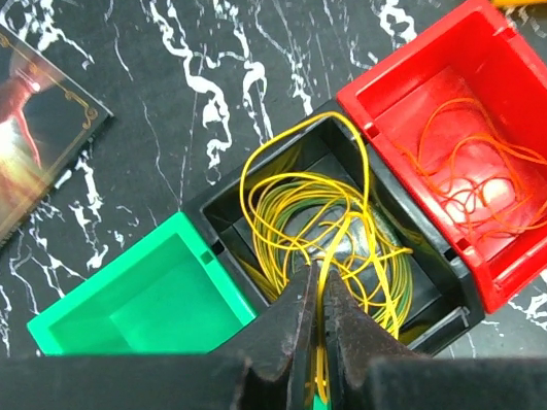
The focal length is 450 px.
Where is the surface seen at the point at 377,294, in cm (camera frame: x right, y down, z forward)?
(7.9, 6.7, 32.9)

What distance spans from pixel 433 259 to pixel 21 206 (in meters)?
0.326

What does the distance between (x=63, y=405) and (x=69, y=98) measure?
0.402 m

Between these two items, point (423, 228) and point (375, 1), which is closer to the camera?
point (423, 228)

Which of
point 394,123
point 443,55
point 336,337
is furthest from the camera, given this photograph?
point 394,123

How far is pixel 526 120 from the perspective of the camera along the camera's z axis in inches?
11.93

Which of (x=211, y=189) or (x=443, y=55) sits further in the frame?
(x=443, y=55)

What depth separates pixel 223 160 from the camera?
0.373 metres

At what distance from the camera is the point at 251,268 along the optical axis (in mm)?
315

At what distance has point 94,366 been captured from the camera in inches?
1.36

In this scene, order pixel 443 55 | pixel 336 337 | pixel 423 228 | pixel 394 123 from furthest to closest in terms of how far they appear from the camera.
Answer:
pixel 394 123
pixel 443 55
pixel 423 228
pixel 336 337

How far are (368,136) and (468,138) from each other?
11.2cm

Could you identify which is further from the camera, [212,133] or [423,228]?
[212,133]

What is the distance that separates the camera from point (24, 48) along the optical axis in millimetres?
400

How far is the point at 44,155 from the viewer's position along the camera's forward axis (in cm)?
38.8

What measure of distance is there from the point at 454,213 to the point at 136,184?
258 millimetres

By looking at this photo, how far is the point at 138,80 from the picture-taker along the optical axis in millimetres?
395

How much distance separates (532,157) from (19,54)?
426 millimetres

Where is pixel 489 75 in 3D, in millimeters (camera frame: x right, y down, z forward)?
(157, -94, 311)

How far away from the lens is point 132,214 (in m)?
0.378

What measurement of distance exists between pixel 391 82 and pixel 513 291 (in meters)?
0.168

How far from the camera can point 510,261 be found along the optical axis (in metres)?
0.291

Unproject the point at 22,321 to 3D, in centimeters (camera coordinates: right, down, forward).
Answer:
(-20.1, 9.5, 37.9)
